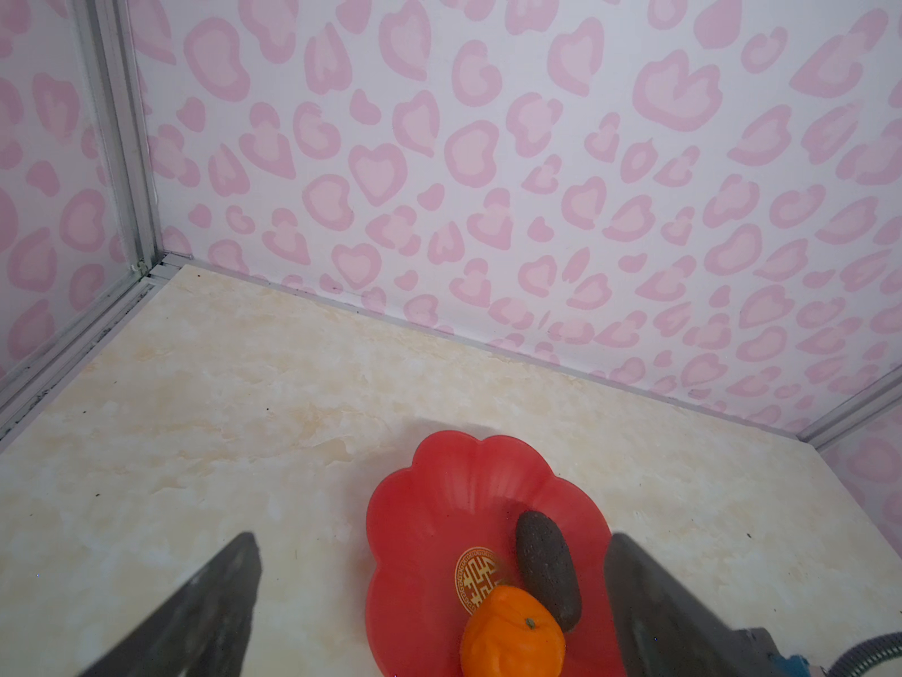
In which direction and by how much should the end effector translate sideways to align with the gold emblem (cm)? Leave out the unit. Use signs: + is left. -4.9
What advance is still needed to bring the fingertips level with the gold emblem (cm)? Leave out the unit. 16.3
